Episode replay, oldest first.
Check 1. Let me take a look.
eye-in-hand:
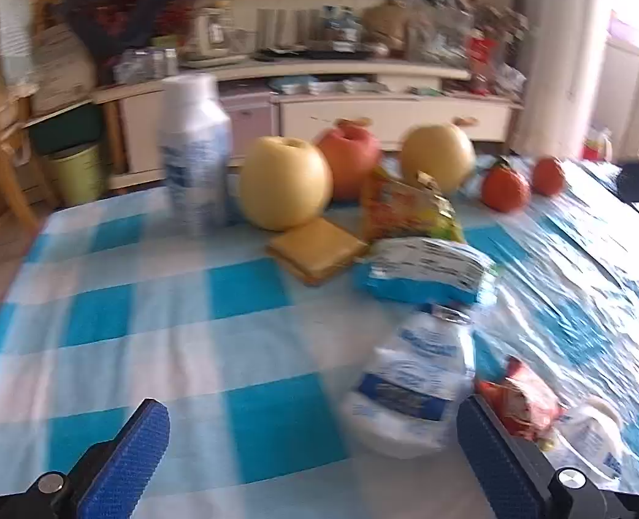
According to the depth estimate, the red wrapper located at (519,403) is 15 centimetres from the camera.
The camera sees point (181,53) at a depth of 112 centimetres.
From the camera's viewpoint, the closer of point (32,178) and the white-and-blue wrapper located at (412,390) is the white-and-blue wrapper located at (412,390).
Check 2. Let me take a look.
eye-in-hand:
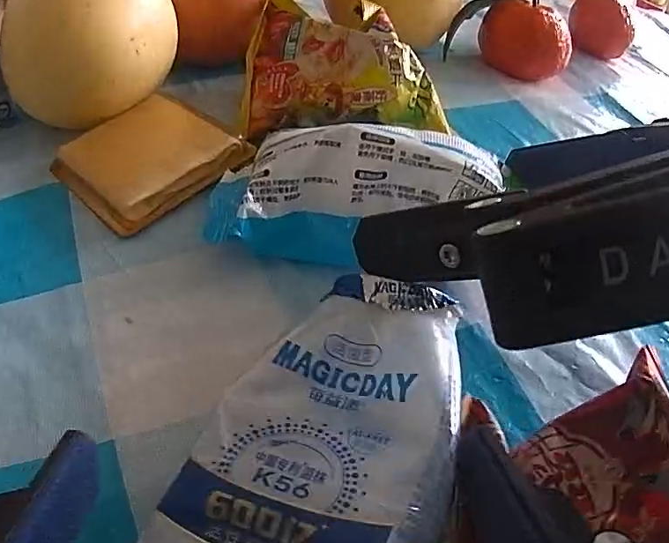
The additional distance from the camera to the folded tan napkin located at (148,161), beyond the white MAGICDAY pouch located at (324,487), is 8 centimetres.
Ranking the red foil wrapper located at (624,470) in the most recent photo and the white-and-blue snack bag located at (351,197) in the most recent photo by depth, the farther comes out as the white-and-blue snack bag.
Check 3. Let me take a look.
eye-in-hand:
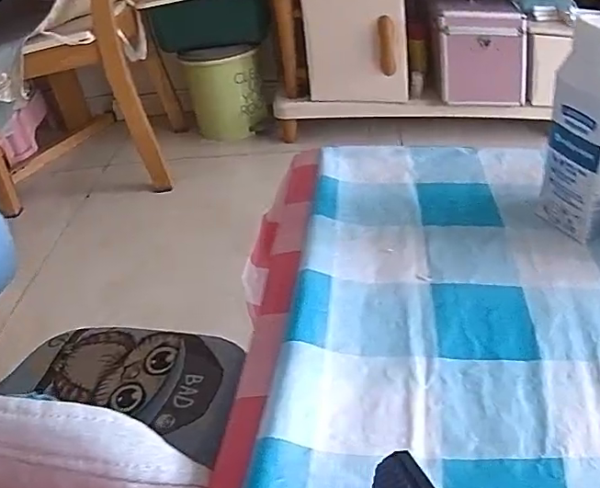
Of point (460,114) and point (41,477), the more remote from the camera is point (460,114).
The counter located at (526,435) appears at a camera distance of 23 centimetres.
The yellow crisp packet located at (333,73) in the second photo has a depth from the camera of 20 centimetres.
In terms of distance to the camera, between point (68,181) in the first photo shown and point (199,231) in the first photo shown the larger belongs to point (68,181) in the first photo shown.
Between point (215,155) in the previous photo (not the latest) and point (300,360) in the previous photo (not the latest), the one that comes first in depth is point (300,360) in the previous photo (not the latest).
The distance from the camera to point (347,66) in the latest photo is 132 centimetres.
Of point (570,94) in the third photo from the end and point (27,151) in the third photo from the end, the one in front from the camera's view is point (27,151) in the third photo from the end.
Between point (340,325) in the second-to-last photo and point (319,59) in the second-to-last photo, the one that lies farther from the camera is point (319,59) in the second-to-last photo.
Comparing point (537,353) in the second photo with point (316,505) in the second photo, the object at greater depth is point (537,353) in the second photo.
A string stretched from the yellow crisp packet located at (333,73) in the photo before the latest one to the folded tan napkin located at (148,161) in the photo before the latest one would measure 8 centimetres.
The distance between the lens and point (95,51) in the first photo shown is 101 centimetres.
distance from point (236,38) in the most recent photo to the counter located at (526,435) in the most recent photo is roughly 132 centimetres
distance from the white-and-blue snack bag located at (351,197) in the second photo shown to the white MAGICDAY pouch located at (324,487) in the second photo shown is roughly 9 centimetres
